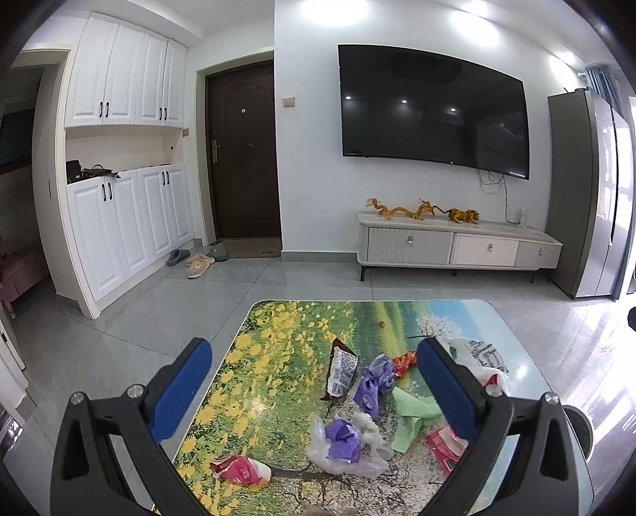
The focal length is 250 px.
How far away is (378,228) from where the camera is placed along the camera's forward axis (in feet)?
4.91

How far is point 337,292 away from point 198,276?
1106 mm

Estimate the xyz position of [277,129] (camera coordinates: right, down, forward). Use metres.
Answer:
(-0.279, -1.039, 1.613)

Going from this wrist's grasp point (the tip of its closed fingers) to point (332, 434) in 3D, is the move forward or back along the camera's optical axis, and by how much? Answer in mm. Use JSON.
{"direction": "forward", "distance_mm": 103}

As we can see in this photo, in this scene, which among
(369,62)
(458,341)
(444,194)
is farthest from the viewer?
(444,194)

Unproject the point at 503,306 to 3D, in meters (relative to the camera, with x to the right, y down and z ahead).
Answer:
(1.235, 0.256, 1.238)

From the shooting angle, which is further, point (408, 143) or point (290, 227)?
point (290, 227)

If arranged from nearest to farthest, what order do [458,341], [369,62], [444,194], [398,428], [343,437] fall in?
[343,437]
[398,428]
[458,341]
[369,62]
[444,194]

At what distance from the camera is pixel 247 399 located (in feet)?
1.04

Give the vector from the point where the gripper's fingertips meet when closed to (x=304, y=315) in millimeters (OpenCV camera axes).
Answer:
(-22, 68, 386)

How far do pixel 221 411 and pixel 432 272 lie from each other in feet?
5.92

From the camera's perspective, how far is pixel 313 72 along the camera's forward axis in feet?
4.54

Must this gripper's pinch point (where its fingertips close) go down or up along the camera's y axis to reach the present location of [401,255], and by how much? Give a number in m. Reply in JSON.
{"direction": "up", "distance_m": 0.116}

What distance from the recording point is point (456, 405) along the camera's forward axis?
68 mm

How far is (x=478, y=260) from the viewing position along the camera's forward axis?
1.49 meters

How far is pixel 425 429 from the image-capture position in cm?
24.9

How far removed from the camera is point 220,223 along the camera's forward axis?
104.42 inches

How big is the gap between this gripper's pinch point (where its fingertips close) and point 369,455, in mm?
203

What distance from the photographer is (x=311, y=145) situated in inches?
63.79

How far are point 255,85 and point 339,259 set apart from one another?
2008mm

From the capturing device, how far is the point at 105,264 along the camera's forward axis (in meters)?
1.30

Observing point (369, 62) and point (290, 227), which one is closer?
point (369, 62)

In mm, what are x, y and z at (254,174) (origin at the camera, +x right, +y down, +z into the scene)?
(-624, -973, 2366)

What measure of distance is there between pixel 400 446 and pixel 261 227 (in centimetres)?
253.7

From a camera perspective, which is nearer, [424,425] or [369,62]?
[424,425]

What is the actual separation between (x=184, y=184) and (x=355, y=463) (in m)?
2.71

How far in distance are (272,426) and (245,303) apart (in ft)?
3.96
